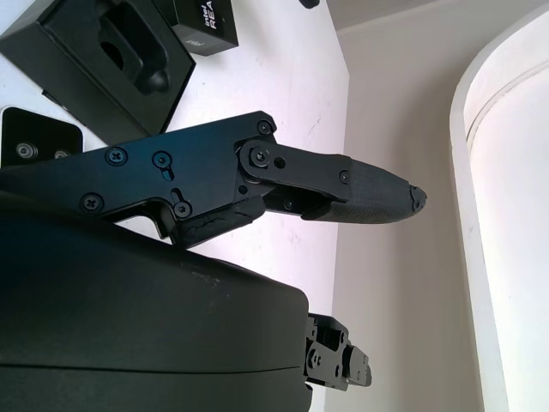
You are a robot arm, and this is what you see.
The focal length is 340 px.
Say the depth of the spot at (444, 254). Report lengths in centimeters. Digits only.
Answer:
60.7
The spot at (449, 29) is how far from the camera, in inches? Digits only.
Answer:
31.1
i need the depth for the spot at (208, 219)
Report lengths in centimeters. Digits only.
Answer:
8.5
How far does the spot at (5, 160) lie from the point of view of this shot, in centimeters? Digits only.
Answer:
16.5
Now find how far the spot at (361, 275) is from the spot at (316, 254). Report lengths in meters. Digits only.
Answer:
0.126
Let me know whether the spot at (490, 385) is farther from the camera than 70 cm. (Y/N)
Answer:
N
